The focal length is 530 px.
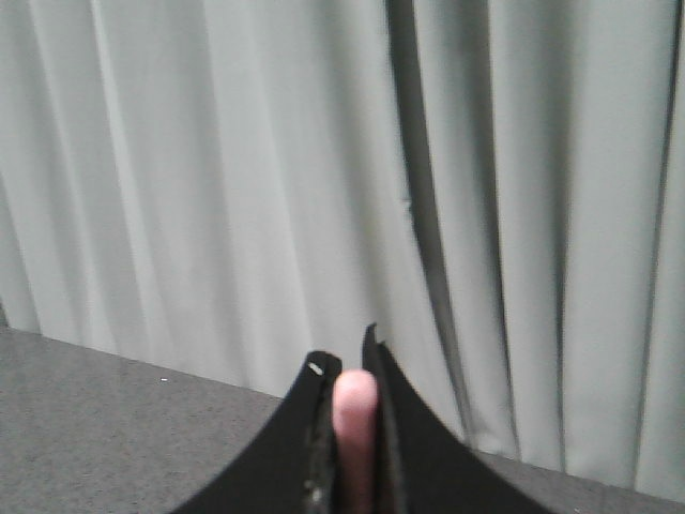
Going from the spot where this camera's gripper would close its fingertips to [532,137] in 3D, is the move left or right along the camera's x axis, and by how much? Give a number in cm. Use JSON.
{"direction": "right", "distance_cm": 18.5}

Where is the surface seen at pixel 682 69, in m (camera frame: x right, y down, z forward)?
(0.285, -0.145, 0.440)

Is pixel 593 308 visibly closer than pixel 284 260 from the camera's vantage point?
Yes

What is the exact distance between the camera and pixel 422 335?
631 millimetres

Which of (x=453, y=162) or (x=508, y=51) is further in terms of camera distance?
(x=453, y=162)

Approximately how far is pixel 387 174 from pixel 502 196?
12.4 cm

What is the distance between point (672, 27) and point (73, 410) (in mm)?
861

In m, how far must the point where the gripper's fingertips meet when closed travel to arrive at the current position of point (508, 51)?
0.459

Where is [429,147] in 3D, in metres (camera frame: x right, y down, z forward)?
(0.095, -0.102, 0.555)

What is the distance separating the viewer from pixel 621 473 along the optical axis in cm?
58.0

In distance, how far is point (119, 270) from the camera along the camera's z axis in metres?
0.854

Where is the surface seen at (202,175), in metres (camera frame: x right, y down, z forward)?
(-0.189, -0.097, 0.734)

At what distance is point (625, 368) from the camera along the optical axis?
54.0 cm

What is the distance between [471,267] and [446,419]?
0.682ft

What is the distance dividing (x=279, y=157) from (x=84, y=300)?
1.744 ft

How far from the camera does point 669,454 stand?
551 millimetres

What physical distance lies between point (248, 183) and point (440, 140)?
284mm

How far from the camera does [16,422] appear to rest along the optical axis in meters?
0.760

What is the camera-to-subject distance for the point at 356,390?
90 mm

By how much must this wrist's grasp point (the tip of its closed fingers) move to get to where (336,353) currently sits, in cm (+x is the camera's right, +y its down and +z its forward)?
(-0.6, 11.5, 59.5)

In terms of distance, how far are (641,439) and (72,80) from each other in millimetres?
854

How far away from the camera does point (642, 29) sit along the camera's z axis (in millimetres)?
445

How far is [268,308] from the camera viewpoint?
75.8cm

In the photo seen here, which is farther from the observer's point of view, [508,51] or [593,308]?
[593,308]

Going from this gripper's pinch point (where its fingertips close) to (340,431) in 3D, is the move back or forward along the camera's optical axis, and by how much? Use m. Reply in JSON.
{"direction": "back", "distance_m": 0.027}

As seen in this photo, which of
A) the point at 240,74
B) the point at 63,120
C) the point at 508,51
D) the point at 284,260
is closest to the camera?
the point at 508,51

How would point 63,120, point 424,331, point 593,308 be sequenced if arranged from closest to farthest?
point 593,308 → point 424,331 → point 63,120
